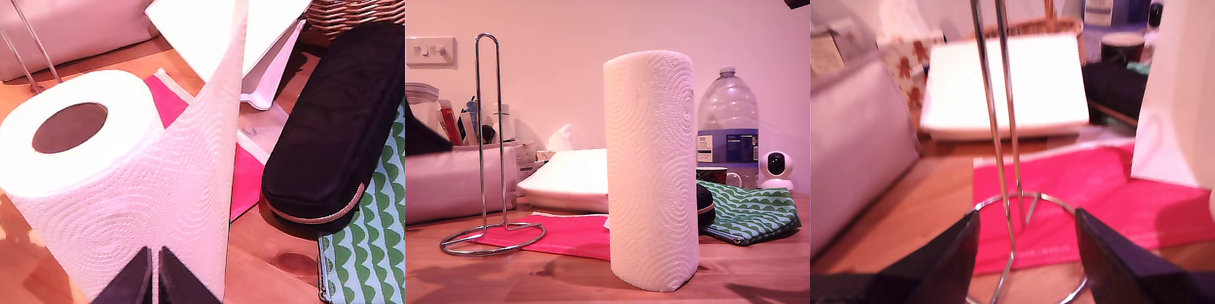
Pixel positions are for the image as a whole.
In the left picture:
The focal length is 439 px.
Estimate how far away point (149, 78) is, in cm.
59.5
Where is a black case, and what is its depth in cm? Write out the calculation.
Location: (346, 128)
Endpoints: (296, 102), (384, 144)
Size in the image = √((384 − 296)² + (144 − 102)²) = 98 px
Physical size ≈ 9.0 cm
Distance from the camera = focal length × physical size ÷ size in the image = 439 × 9.0 ÷ 98 = 40.3 cm
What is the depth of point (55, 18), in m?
0.623
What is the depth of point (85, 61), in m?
0.672
